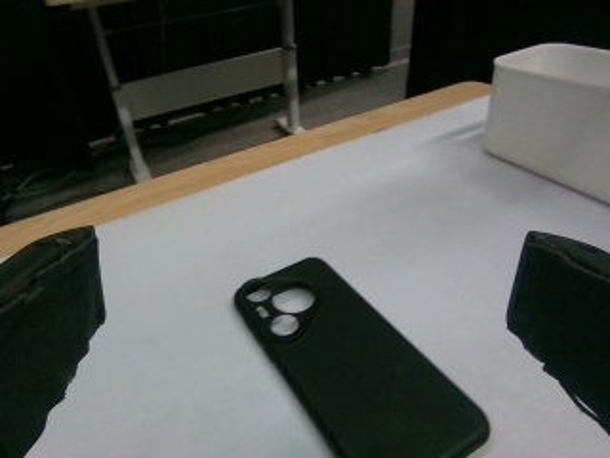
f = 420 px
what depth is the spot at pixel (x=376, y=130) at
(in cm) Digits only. 57.5
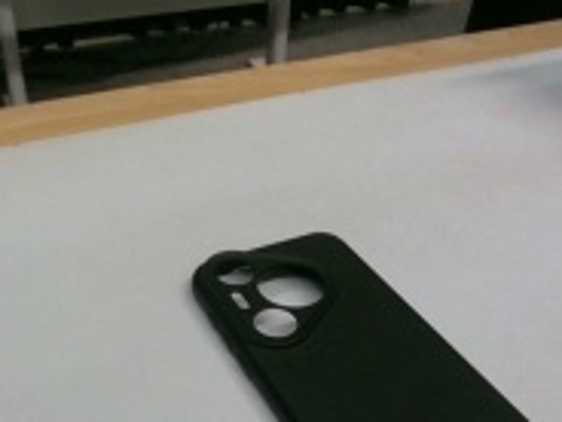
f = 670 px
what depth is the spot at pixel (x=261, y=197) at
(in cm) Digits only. 36.0
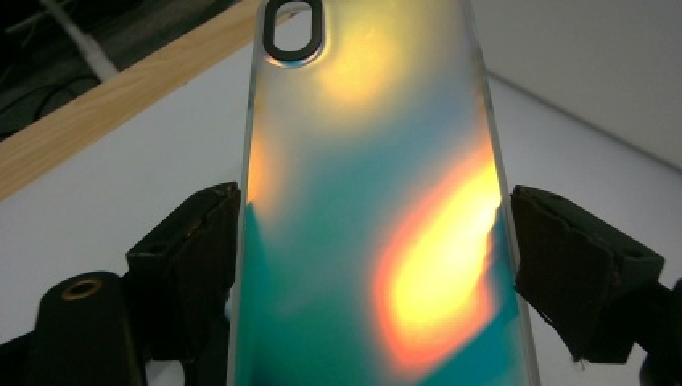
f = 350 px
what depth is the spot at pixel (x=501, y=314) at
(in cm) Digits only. 8.1
